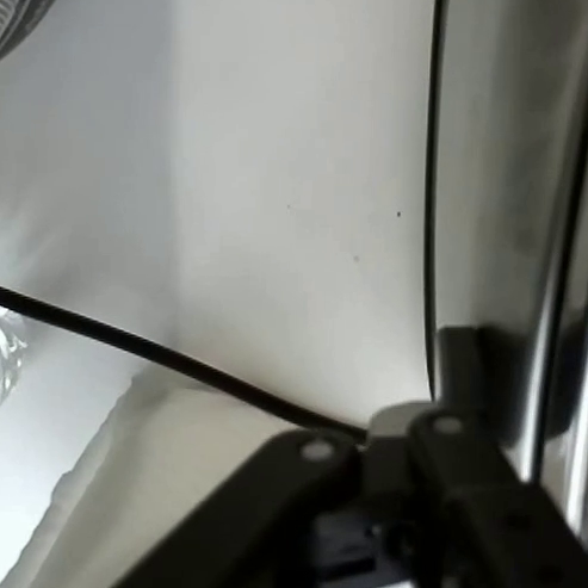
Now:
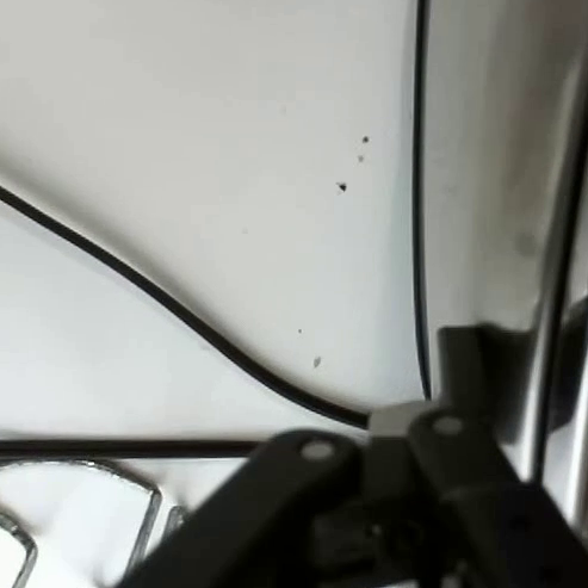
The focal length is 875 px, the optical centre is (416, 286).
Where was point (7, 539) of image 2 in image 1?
out of view
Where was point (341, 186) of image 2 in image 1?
out of view
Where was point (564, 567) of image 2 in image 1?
on the gripper
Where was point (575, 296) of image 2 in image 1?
moved
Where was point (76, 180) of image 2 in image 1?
hidden
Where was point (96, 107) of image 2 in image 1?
hidden
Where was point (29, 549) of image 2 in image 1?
out of view
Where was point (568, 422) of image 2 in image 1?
moved
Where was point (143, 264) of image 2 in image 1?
out of view
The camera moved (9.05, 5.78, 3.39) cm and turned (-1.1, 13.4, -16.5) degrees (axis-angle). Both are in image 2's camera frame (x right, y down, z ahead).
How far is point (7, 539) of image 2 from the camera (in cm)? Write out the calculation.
In image 1: out of view, so can't triangulate
Depth by eye ≈ 38.6 cm
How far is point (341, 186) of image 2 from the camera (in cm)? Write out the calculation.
In image 1: out of view, so can't triangulate
Depth by eye ≈ 31.9 cm
